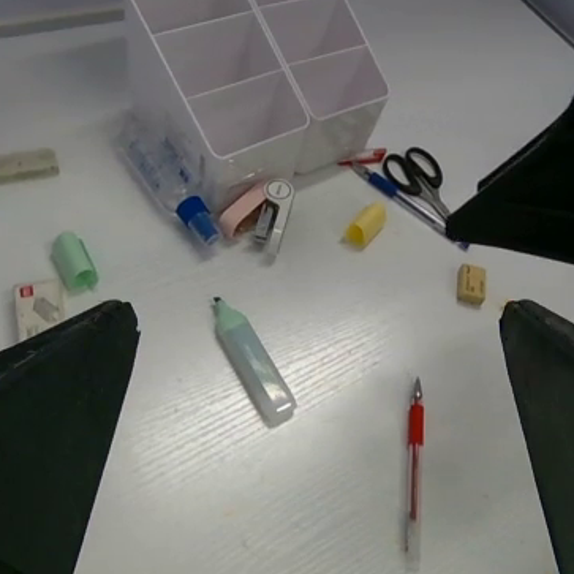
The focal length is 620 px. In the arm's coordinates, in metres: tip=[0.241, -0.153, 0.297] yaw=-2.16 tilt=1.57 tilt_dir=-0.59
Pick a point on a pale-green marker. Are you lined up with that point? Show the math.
Pale-green marker: pixel (250, 361)
Spot straight below the gripper: (220, 570)
Gap right in the picture: about 0.004 m
Gap up in the picture: about 0.133 m
Picture right, in the arm's axes = (cos(yaw), sin(yaw)) = (cos(-2.16), sin(-2.16)) = (-0.556, -0.831)
Picture up, in the arm's axes = (-sin(yaw), cos(yaw)) = (0.831, -0.556)
Move = gap right * picture right + gap up * picture up = 0.004 * (-0.556, -0.831) + 0.133 * (0.831, -0.556) = (0.108, -0.077) m
New position = tip + move = (0.241, -0.153) + (0.108, -0.077) = (0.349, -0.230) m
Distance to move = sqrt(0.108^2 + (-0.077)^2) = 0.133 m
Lined up (within 0.02 m)? 0.133 >= 0.02, so no
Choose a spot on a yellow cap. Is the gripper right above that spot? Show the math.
Yellow cap: pixel (370, 220)
Spot straight below the gripper: (220, 570)
Gap right in the picture: about 0.094 m
Gap up in the picture: about 0.273 m
Picture right, in the arm's axes = (cos(yaw), sin(yaw)) = (cos(-2.16), sin(-2.16)) = (-0.556, -0.831)
Picture up, in the arm's axes = (-sin(yaw), cos(yaw)) = (0.831, -0.556)
Move = gap right * picture right + gap up * picture up = 0.094 * (-0.556, -0.831) + 0.273 * (0.831, -0.556) = (0.175, -0.230) m
New position = tip + move = (0.241, -0.153) + (0.175, -0.230) = (0.416, -0.383) m
Distance to move = sqrt(0.175^2 + (-0.230)^2) = 0.289 m
Lined up (within 0.02 m)? 0.289 >= 0.02, so no
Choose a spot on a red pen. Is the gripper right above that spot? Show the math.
Red pen: pixel (416, 416)
Spot straight below the gripper: (220, 570)
Gap right in the picture: about 0.128 m
Gap up in the picture: about 0.105 m
Picture right, in the arm's axes = (cos(yaw), sin(yaw)) = (cos(-2.16), sin(-2.16)) = (-0.556, -0.831)
Picture up, in the arm's axes = (-sin(yaw), cos(yaw)) = (0.831, -0.556)
Move = gap right * picture right + gap up * picture up = 0.128 * (-0.556, -0.831) + 0.105 * (0.831, -0.556) = (0.016, -0.165) m
New position = tip + move = (0.241, -0.153) + (0.016, -0.165) = (0.257, -0.318) m
Distance to move = sqrt(0.016^2 + (-0.165)^2) = 0.166 m
Lined up (within 0.02 m)? 0.166 >= 0.02, so no
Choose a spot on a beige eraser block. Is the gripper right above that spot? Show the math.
Beige eraser block: pixel (472, 275)
Spot straight below the gripper: (220, 570)
Gap right in the picture: about 0.187 m
Gap up in the picture: about 0.237 m
Picture right, in the arm's axes = (cos(yaw), sin(yaw)) = (cos(-2.16), sin(-2.16)) = (-0.556, -0.831)
Picture up, in the arm's axes = (-sin(yaw), cos(yaw)) = (0.831, -0.556)
Move = gap right * picture right + gap up * picture up = 0.187 * (-0.556, -0.831) + 0.237 * (0.831, -0.556) = (0.093, -0.287) m
New position = tip + move = (0.241, -0.153) + (0.093, -0.287) = (0.334, -0.440) m
Distance to move = sqrt(0.093^2 + (-0.287)^2) = 0.302 m
Lined up (within 0.02 m)? 0.302 >= 0.02, so no
